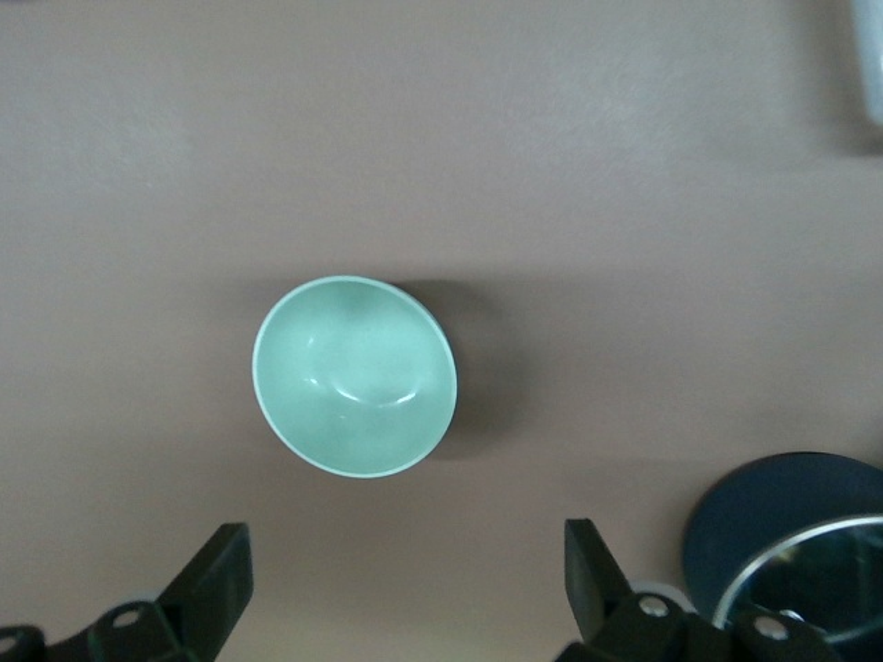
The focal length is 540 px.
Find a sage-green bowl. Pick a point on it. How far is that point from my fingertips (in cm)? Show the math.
Where the fingertips would meet: at (409, 527), depth: about 16.4 cm
Sage-green bowl: at (353, 371), depth: about 39.6 cm
Forward = object depth - fingertip depth = 39.6 - 16.4 = 23.2 cm
Right of the fingertips: about -5.7 cm
Down from the fingertips: about -3.1 cm
Straight-line distance = sqrt(forward^2 + right^2 + down^2) = sqrt(23.2^2 + (-5.7)^2 + (-3.1)^2) = 24.1 cm
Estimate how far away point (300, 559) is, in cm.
44.7
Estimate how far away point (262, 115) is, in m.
0.360
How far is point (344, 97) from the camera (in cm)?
34.8
